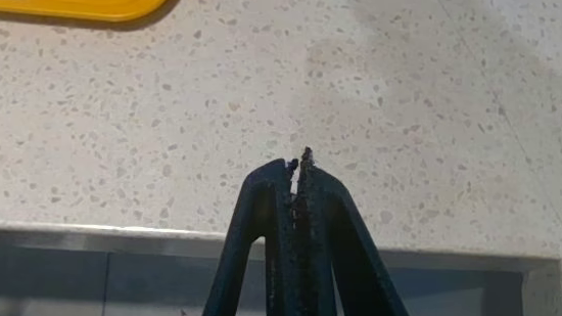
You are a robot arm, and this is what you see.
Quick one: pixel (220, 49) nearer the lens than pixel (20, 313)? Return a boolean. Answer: true
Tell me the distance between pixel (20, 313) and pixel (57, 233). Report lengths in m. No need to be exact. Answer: 0.91
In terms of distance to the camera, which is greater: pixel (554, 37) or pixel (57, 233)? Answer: pixel (554, 37)
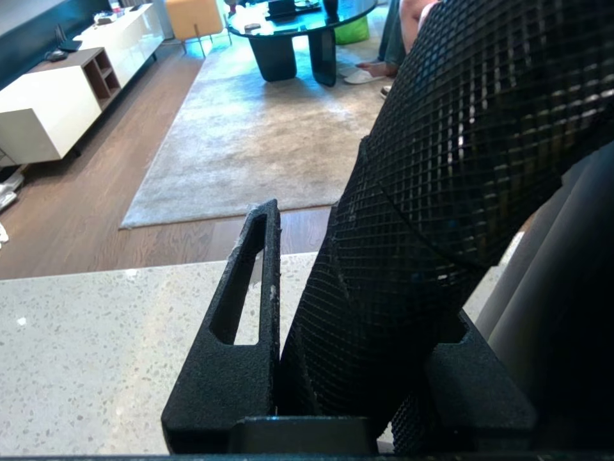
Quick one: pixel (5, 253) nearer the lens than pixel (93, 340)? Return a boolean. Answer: false
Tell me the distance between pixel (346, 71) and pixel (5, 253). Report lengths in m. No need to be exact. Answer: 2.22
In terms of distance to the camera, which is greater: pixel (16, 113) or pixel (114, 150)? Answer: pixel (114, 150)
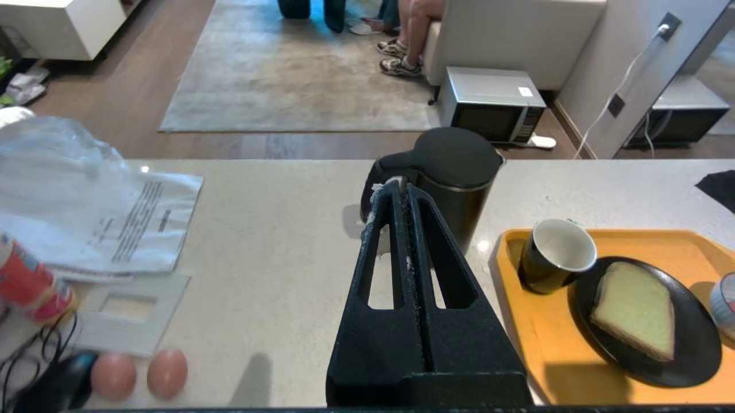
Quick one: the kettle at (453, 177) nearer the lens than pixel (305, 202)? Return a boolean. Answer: true
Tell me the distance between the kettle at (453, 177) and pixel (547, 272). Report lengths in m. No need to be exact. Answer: 0.20
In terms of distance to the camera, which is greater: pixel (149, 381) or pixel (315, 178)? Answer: pixel (315, 178)
